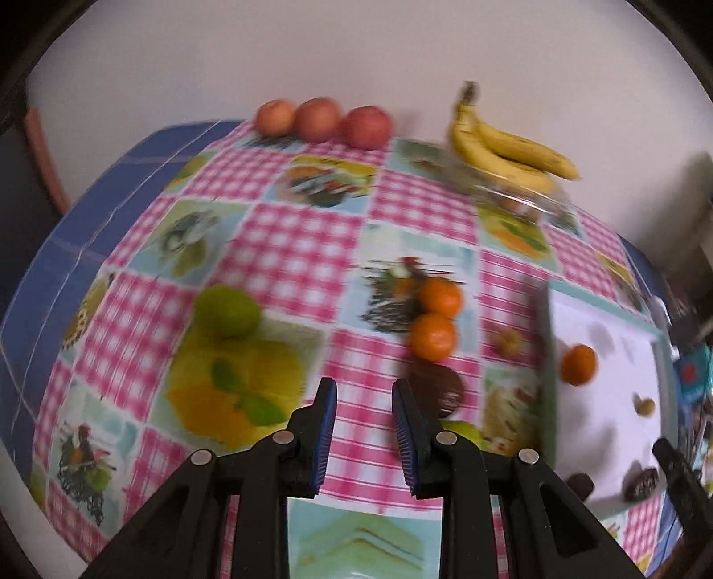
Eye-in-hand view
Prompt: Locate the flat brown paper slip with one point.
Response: I'd need a view that shows the flat brown paper slip, and this one doesn't.

Prompt: Identify whichever of pixel column 306, row 360 and pixel column 491, row 101 lies farther from the camera.
Response: pixel column 491, row 101

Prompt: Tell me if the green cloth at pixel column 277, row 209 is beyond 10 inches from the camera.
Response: No green cloth in view, so I can't say.

Prompt: Is pixel column 361, row 184 nearer to the point the photo was taken from than pixel column 344, row 457?
Response: nope

Prompt: Where in the image can you see a dark fruit?
Response: column 439, row 385

